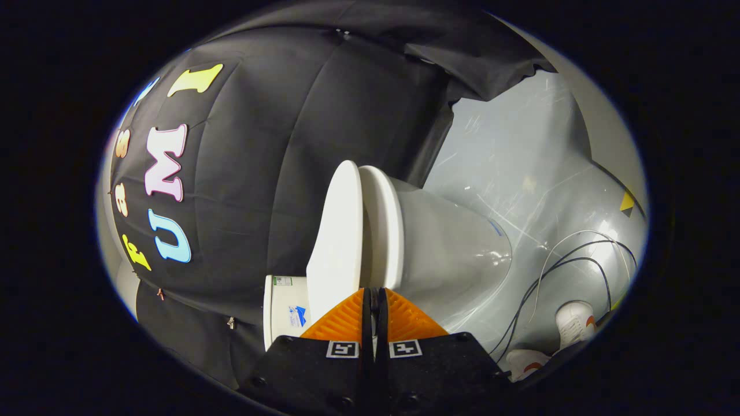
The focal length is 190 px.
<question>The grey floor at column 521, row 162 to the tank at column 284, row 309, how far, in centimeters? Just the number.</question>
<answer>84</answer>
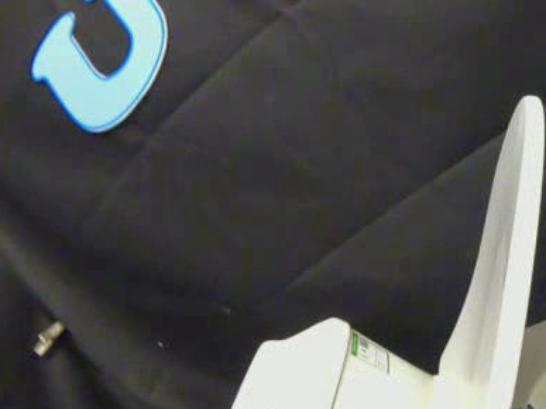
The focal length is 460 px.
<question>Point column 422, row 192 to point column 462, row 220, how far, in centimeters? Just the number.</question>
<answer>9</answer>
